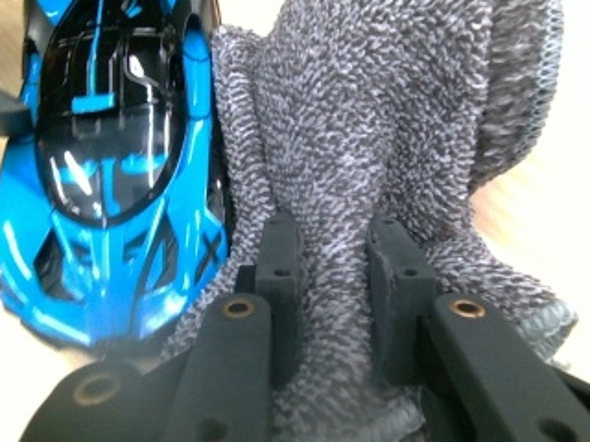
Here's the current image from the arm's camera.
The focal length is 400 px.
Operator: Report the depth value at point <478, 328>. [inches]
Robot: 2.4 in.
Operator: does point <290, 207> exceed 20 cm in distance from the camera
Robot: No.
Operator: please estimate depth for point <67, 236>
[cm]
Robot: 10.6 cm.
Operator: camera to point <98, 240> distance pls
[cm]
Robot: 10.6 cm.
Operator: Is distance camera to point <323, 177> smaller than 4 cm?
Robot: No.
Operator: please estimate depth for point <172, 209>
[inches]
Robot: 4.2 in.
